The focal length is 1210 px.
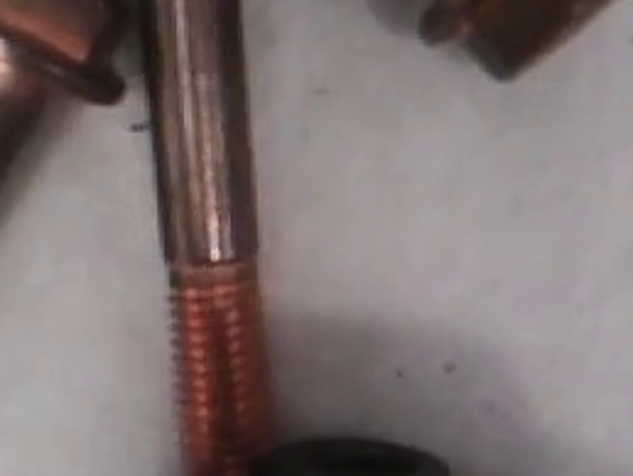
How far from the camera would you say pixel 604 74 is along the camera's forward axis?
4.31 inches

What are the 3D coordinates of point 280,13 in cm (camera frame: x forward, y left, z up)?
(11.1, 0.3, 2.1)

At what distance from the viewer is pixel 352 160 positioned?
4.41 inches

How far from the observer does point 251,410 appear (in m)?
0.111

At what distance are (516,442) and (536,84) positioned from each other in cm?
3.3

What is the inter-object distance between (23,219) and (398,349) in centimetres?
3.7

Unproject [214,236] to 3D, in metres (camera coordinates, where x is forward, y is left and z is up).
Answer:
(0.107, 0.009, 0.000)

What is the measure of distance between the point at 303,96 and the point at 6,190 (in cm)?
2.9

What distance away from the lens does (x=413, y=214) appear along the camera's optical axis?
11.2cm

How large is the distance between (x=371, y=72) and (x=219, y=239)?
0.068 ft

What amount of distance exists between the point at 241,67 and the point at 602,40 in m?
0.033

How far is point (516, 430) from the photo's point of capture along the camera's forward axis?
0.372 ft

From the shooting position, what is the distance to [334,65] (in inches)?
4.38

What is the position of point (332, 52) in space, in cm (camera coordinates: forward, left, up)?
(11.1, -0.1, 1.7)

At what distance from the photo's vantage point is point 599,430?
0.370 ft

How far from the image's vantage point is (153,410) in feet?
0.378

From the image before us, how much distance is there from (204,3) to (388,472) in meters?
0.044

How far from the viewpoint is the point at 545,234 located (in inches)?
4.38
